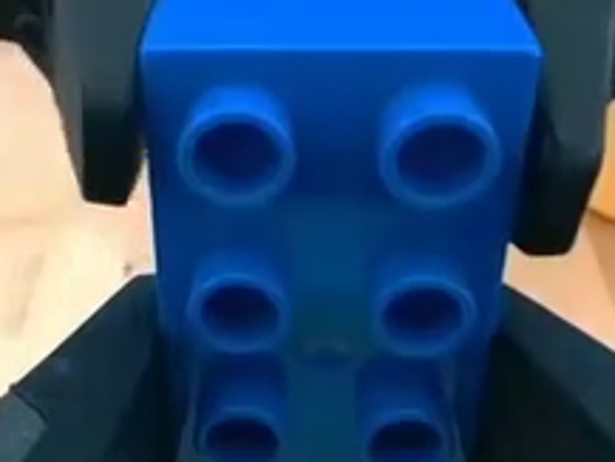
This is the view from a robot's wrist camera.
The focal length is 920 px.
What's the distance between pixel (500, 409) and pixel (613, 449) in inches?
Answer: 0.8 in
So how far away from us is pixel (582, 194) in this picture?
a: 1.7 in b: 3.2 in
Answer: b
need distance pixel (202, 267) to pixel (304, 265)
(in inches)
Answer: 0.4 in
